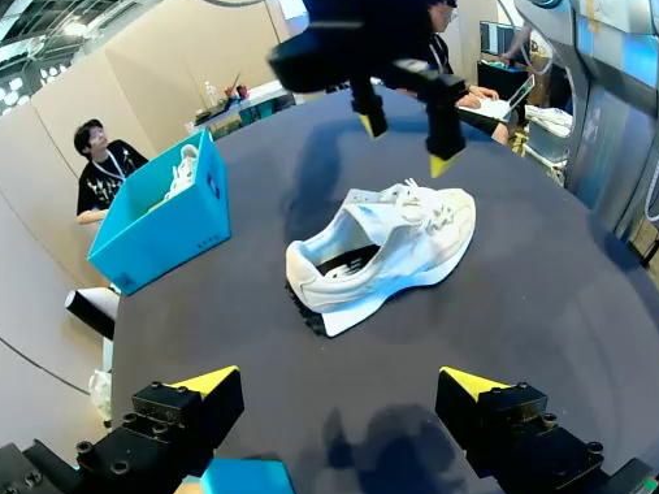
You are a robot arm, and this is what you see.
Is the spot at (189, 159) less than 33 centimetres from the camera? No
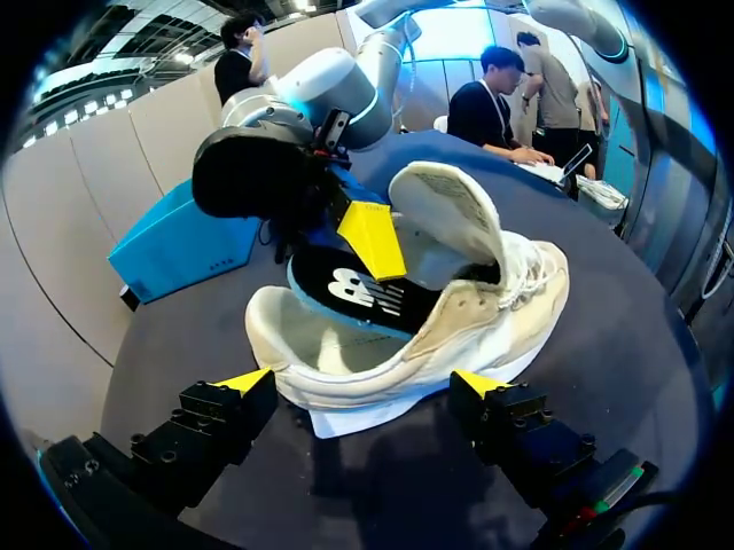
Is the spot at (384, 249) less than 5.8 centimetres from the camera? No
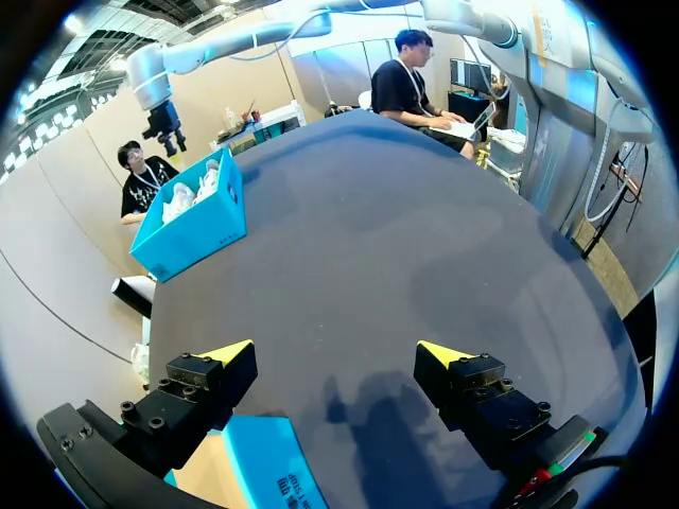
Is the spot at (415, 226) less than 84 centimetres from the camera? Yes
